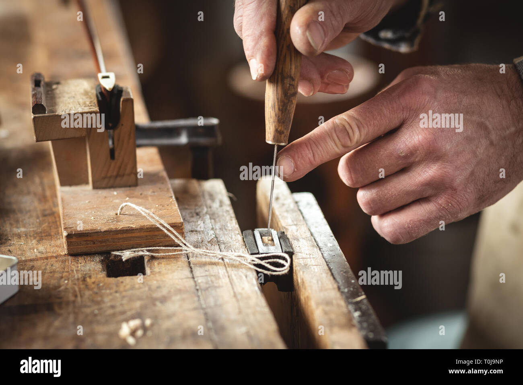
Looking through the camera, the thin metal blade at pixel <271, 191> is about 47.6 centimetres away.
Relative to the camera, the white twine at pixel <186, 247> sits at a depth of 44.6 centimetres.
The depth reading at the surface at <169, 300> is 40.8 centimetres.
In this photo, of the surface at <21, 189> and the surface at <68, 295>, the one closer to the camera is the surface at <68, 295>.
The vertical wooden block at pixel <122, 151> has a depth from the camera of 48.3 centimetres.
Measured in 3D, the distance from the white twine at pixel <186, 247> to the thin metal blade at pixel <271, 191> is 6.7 centimetres.
